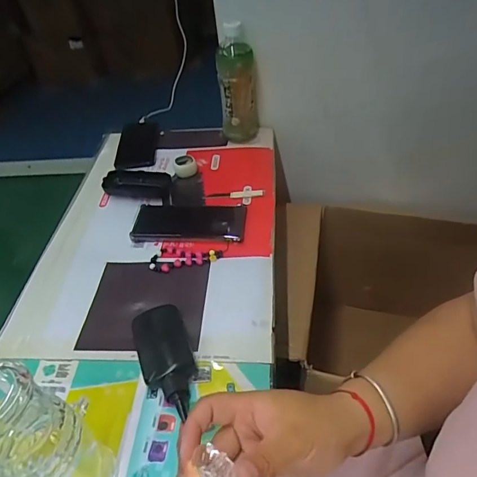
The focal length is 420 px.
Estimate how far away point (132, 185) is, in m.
0.689
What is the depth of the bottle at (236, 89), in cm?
72.9
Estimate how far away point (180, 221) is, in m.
0.623
